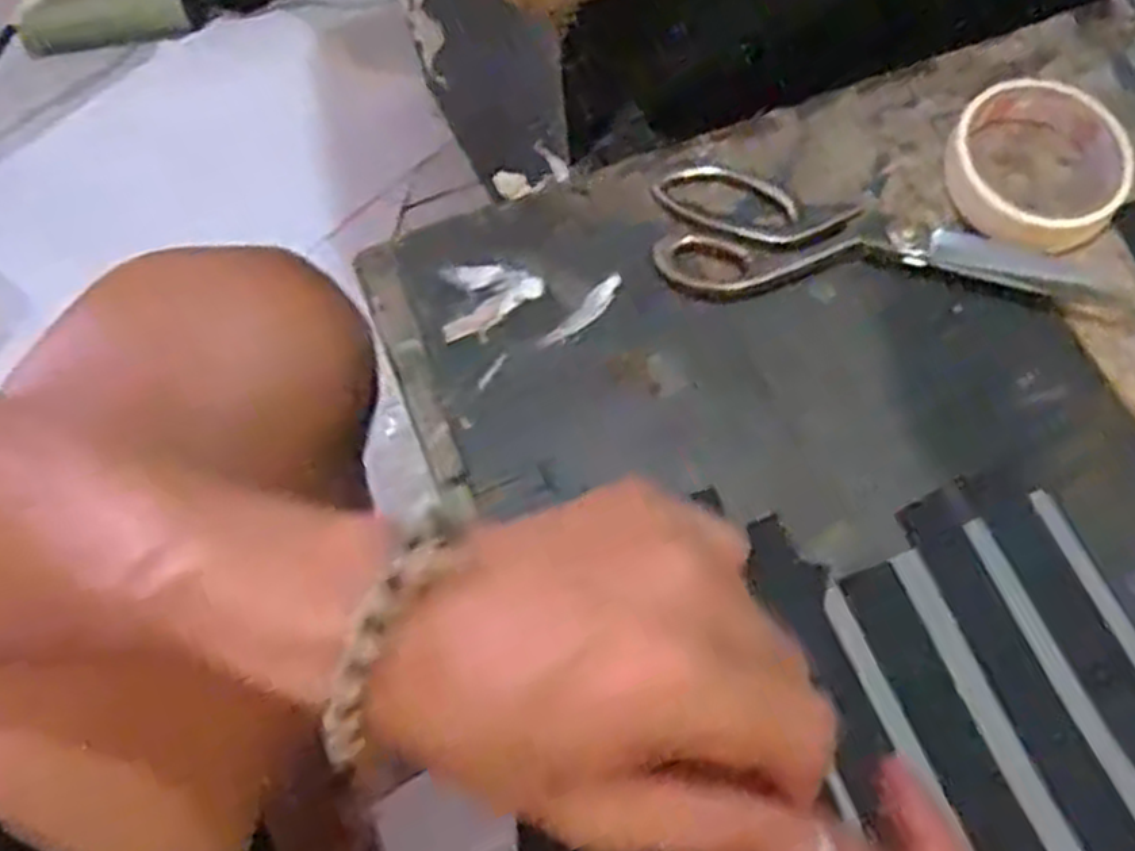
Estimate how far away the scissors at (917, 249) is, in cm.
50.7
